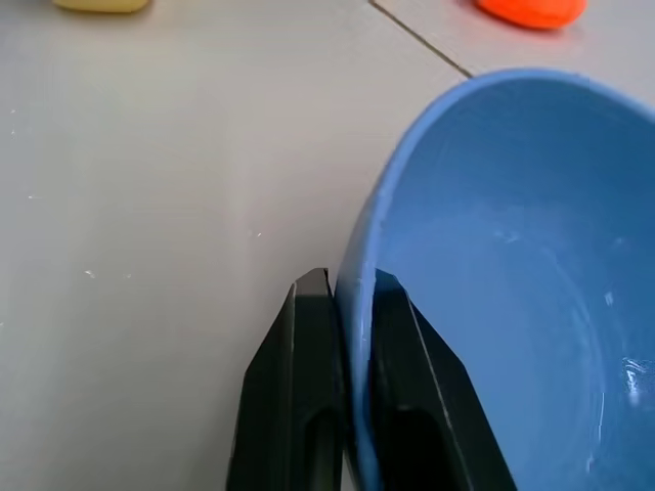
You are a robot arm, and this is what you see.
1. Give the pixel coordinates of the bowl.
(513, 266)
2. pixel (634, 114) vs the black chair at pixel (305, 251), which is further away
no black chair in view
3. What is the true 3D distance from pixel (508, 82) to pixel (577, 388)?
113 millimetres
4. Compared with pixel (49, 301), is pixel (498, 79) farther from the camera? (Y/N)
N
